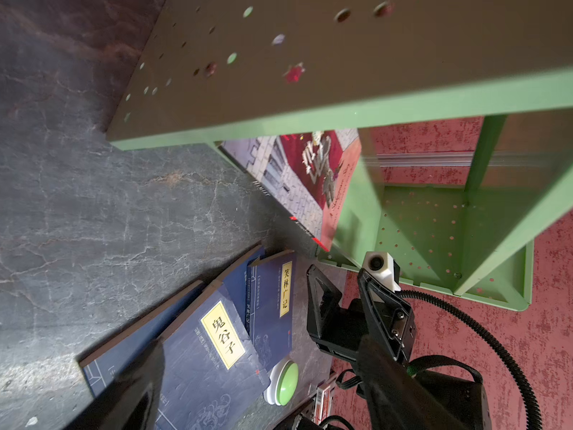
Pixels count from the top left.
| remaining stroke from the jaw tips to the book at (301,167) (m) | 0.139 |
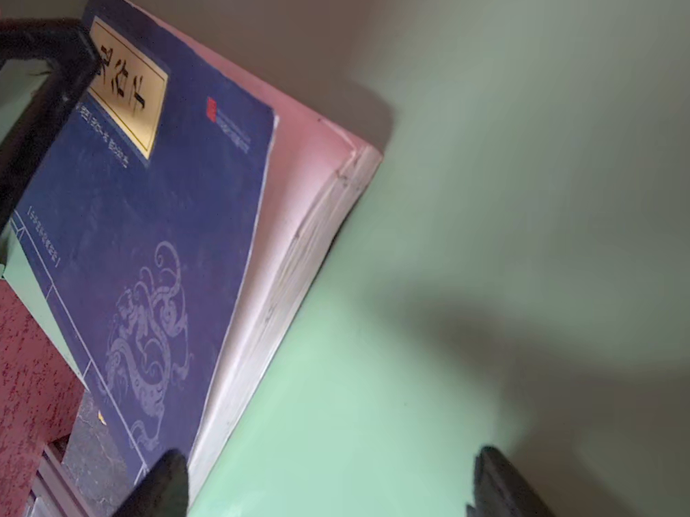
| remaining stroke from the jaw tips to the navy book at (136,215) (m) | 0.089 |
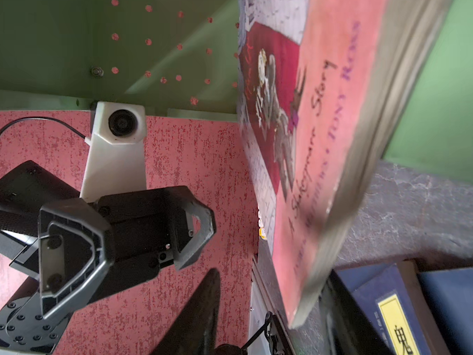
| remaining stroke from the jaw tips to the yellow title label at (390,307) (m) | 0.047 |
